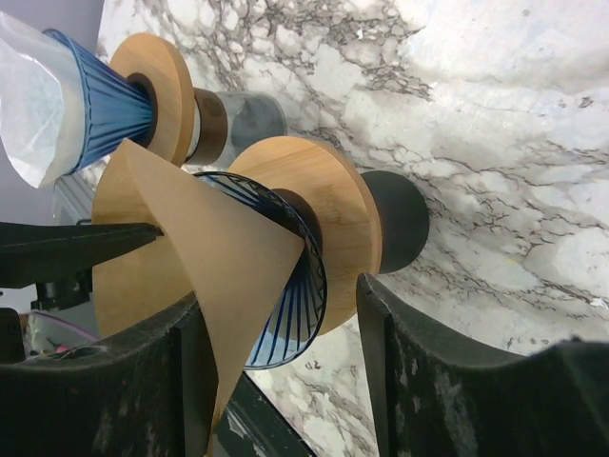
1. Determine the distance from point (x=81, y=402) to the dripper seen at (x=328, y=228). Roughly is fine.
16 centimetres.
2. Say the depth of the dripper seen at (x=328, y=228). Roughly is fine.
20 centimetres.
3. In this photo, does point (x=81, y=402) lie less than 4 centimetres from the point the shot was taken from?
Nope.
